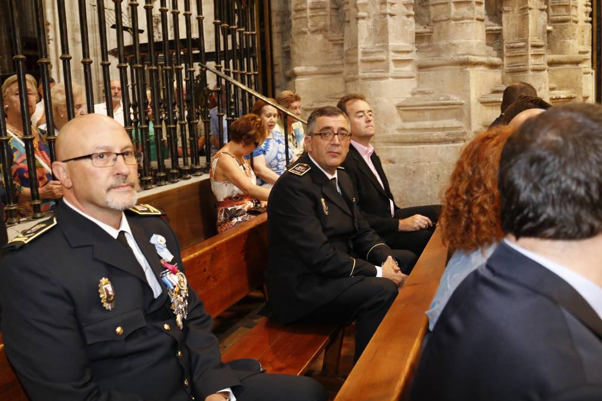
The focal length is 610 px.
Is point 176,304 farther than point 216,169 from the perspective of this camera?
No

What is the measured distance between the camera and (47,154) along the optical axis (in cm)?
352

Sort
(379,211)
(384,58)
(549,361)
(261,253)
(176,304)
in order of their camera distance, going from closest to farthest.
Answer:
(549,361) < (176,304) < (261,253) < (379,211) < (384,58)

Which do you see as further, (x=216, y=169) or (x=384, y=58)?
(x=384, y=58)

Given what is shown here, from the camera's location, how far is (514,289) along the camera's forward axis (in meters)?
0.94

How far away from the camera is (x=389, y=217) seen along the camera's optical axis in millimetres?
4127

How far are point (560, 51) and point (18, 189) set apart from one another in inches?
210

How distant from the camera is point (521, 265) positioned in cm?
95

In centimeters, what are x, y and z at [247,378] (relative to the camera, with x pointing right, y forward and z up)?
(-18, 200, -58)

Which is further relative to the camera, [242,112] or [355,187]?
[242,112]

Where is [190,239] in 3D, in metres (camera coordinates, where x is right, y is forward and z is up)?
(-0.73, 4.02, -0.26)

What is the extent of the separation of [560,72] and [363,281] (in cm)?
427

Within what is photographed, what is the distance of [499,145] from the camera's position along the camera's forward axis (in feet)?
5.61

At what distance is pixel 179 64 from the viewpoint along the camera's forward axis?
4.06 meters

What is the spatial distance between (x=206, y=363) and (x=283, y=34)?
4.65 m

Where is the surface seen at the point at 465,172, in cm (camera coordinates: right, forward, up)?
(48, 178, 8)

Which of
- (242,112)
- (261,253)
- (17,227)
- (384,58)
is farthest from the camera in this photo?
(242,112)

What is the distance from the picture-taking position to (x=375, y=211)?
4.11 m

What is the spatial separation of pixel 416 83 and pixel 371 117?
1.09 meters

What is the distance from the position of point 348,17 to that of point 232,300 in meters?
2.88

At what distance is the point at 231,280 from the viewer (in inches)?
120

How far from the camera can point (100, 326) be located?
1650 millimetres

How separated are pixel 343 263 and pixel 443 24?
2883 mm
